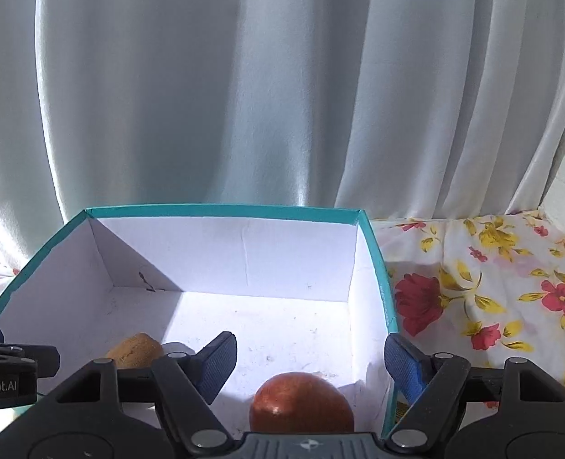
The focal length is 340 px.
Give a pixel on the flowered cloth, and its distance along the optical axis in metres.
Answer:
(532, 297), 0.320 metres

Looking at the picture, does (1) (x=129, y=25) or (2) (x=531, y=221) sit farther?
(2) (x=531, y=221)

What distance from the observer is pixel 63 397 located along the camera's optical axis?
63 mm

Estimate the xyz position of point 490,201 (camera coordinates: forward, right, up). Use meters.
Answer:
(0.473, 0.332, 0.051)

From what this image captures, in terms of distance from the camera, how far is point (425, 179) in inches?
16.70

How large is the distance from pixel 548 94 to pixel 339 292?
0.437 meters

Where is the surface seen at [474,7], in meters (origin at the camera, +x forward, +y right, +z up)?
(0.285, 0.212, 0.264)

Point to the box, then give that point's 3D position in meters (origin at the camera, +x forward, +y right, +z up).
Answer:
[377,260], at (0.226, 0.065, -0.021)

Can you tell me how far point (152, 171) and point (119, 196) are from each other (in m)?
0.052

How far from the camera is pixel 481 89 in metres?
0.345

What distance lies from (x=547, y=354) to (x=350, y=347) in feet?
0.692

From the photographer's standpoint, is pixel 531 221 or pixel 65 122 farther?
pixel 531 221

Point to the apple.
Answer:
[303,405]

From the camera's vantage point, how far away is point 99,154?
0.331m

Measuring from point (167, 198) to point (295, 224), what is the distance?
0.176m

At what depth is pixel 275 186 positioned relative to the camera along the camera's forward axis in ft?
1.332

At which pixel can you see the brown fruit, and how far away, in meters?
(134,351), 0.248 meters

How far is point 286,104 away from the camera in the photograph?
34.7 cm

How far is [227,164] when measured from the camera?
386mm

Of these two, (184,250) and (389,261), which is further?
(389,261)

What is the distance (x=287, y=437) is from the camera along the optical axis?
0.054 meters
